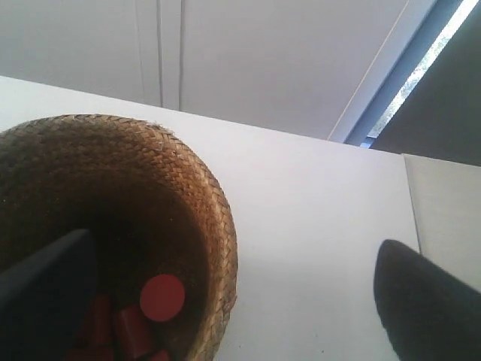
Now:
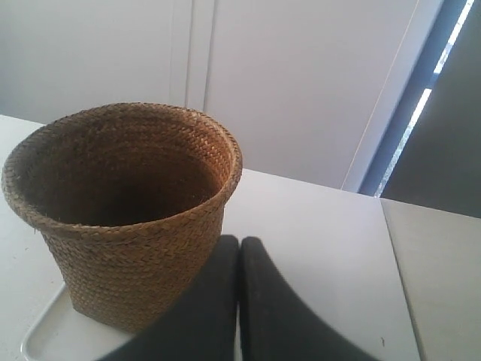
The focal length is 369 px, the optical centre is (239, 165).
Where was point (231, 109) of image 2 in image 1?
[215, 13]
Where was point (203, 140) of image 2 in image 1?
[176, 171]
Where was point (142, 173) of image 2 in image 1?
[95, 196]
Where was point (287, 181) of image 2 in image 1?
[290, 138]
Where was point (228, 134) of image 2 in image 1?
[213, 185]
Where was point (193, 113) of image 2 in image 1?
[157, 134]
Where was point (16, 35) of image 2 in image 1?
out of view
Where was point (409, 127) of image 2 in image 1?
[442, 35]
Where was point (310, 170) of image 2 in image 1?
[313, 84]
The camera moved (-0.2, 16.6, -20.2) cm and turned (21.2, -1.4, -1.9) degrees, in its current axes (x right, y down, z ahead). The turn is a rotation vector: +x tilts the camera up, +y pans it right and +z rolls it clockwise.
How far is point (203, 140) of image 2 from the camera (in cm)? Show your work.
In image 1: (176, 171)
Lens distortion: small
Corrected for the turn = (176, 171) rotated by (-21.2, 1.4, 1.9) degrees = (178, 313)
Disparity in y = 313 - 140 = 173 px
Pixels from centre = 313 - 165 = 148 px
Depth = (focal length · move down - pixels from centre · move ahead) / disparity = (369 · 16.6 - 148 · (-20.2)) / 173 = (6125.4 - (-2989.6)) / 173 = 9115 / 173 = 52.7 cm
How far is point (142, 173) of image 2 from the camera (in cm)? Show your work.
In image 1: (95, 196)
Lens distortion: small
Corrected for the turn = (95, 196) rotated by (-21.2, 1.4, 1.9) degrees = (87, 338)
Disparity in y = 338 - 173 = 165 px
Pixels from centre = 338 - 165 = 173 px
Depth = (focal length · move down - pixels from centre · move ahead) / disparity = (369 · 16.6 - 173 · (-20.2)) / 165 = (6125.4 - (-3494.6)) / 165 = 9620 / 165 = 58.3 cm
